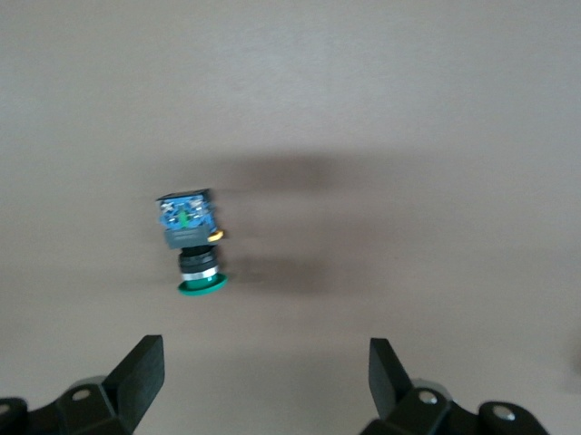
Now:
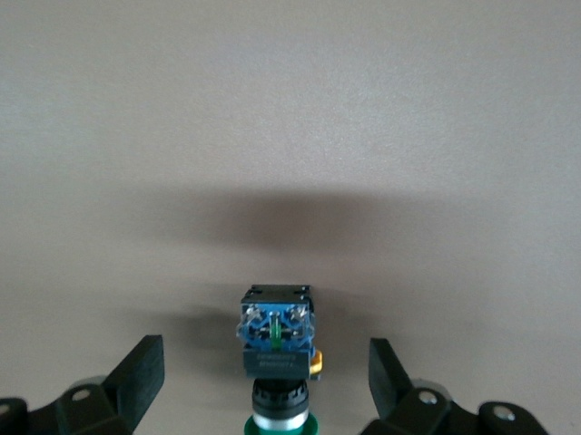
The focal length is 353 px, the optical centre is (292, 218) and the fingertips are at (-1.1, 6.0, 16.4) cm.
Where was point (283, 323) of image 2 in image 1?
[186, 210]
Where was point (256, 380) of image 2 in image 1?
[180, 253]
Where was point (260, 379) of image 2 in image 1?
[181, 250]
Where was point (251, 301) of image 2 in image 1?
[162, 198]
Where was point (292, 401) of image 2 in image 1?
[202, 260]
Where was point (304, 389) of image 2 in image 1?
[212, 253]
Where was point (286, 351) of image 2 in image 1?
[190, 227]
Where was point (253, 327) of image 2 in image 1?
[168, 216]
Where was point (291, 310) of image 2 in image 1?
[191, 200]
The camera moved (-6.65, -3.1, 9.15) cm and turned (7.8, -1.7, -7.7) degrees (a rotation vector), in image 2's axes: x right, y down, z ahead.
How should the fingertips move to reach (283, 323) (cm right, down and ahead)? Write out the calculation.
Match in image 1: (186, 210)
Lens distortion: small
Corrected for the turn = (186, 210) rotated by (-7.8, 1.7, 7.7) degrees = (196, 245)
Parallax in x = 196 - 283 = -87 px
Pixels from centre = 196 - 292 = -96 px
Depth = (focal length × move right - pixels from centre × move ahead) / parallax = (353 × (-6.65) - (-96) × 9.15) / (-87) = (-2347.45 - (-878.4)) / (-87) = -1469.05 / (-87) = 16.9 cm
Right of the camera = (x - centre x) × depth / focal length = (283 - 292) × 16.9 / 353 = -0.4 cm
Down from the camera = (y - centre y) × depth / focal length = (323 - 218) × 16.9 / 353 = 5.0 cm
Offset = (right, down, depth) - fingertips = (-0.4, 5.0, 16.9) - (-1.1, 6.0, 16.4) = (0.7, -1.0, 0.5) cm
Between the fingers? maybe
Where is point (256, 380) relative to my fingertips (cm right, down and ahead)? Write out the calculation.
Match in image 1: (180, 253)
Lens distortion: small
Corrected for the turn = (180, 253) rotated by (-7.8, 1.7, 7.7) degrees = (182, 287)
Parallax in y = 287 - 380 = -93 px
Pixels from centre = 287 - 218 = 69 px
Depth = (focal length × move down - pixels from centre × move ahead) / parallax = (353 × (-3.1) - 69 × 9.15) / (-93) = (-1094.3 - 631.35) / (-93) = -1725.65 / (-93) = 18.6 cm
Right of the camera = (x - centre x) × depth / focal length = (256 - 292) × 18.6 / 353 = -1.9 cm
Down from the camera = (y - centre y) × depth / focal length = (380 - 218) × 18.6 / 353 = 8.5 cm
Offset = (right, down, depth) - fingertips = (-1.9, 8.5, 18.6) - (-1.1, 6.0, 16.4) = (-0.8, 2.5, 2.2) cm
Between the fingers? no
